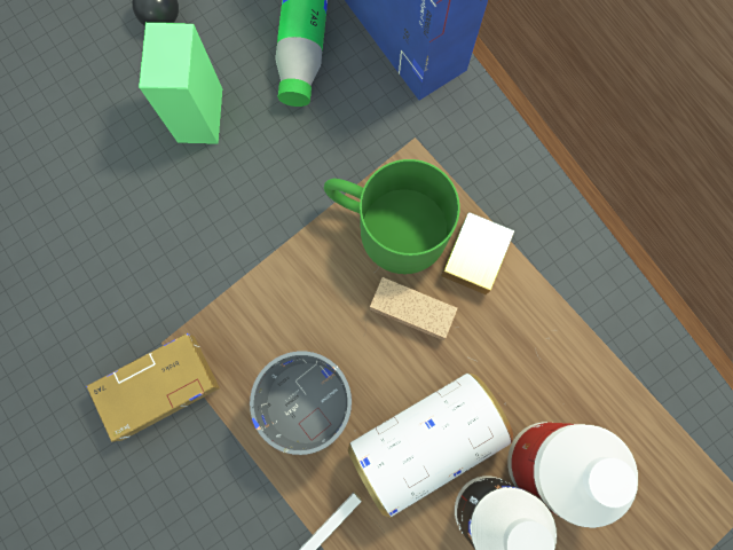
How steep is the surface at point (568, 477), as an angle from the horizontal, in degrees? 54
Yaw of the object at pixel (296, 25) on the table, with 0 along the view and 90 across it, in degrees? 4
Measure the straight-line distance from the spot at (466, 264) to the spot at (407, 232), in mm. 64
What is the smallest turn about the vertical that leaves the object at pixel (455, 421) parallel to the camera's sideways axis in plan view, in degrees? 30
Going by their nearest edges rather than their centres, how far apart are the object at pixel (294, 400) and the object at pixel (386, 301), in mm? 60
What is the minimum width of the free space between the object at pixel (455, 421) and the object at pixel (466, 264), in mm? 76
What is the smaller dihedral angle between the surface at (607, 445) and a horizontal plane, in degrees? 54
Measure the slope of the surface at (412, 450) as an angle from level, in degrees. 8
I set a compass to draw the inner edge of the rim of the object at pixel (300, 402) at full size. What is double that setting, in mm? 74
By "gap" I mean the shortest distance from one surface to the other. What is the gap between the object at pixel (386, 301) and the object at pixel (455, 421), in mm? 36
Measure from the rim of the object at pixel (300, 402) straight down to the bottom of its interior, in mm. 55
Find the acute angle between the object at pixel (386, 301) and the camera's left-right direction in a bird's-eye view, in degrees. 23
